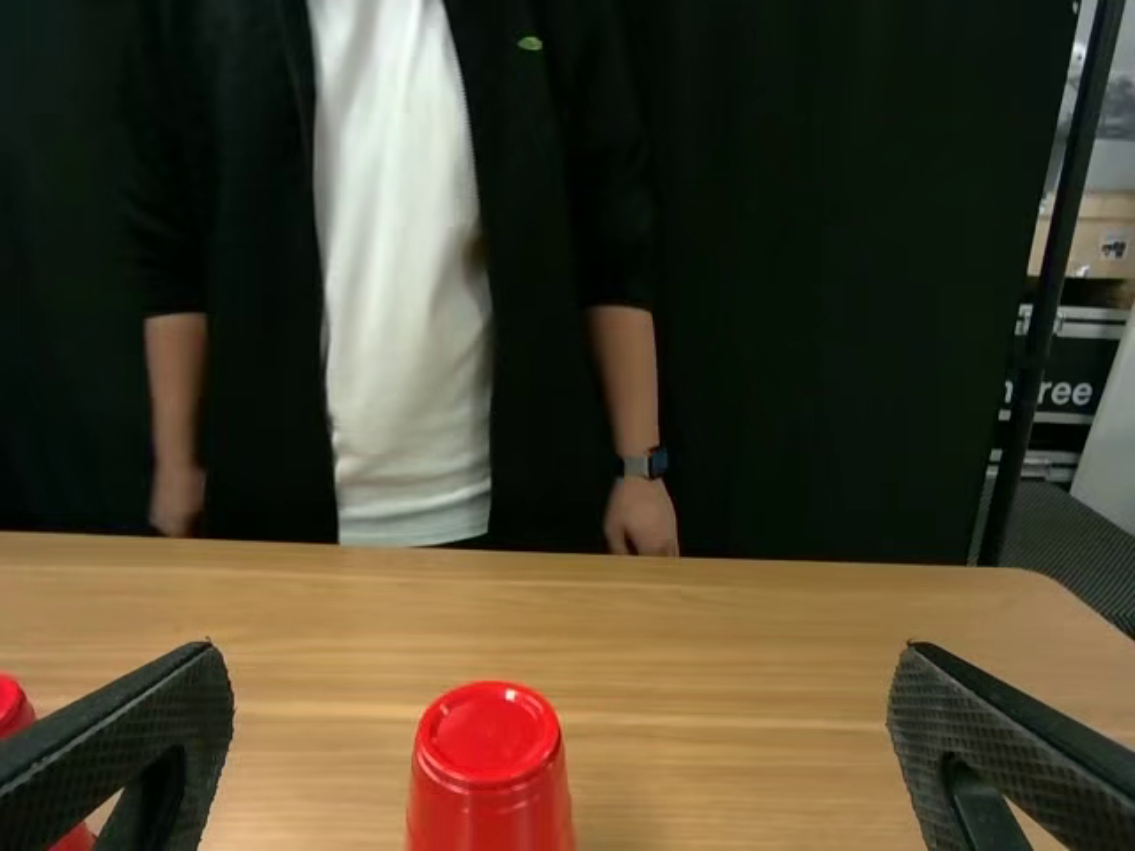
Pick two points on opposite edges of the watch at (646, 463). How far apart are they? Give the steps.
True size ≈ 5.2 cm
Endpoints: (619, 463), (667, 463)
Size in the image = 667 − 619 = 48 px
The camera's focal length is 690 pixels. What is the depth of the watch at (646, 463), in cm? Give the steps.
Depth = focal length × true size ÷ size in the image = 690 × 5.2 ÷ 48 = 74.8 cm
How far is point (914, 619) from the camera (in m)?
0.591
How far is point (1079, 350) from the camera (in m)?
2.035
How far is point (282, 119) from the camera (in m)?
0.608
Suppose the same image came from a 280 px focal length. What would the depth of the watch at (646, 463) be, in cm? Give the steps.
Depth = focal length × true size ÷ size in the image = 280 × 5.2 ÷ 48 = 30.3 cm
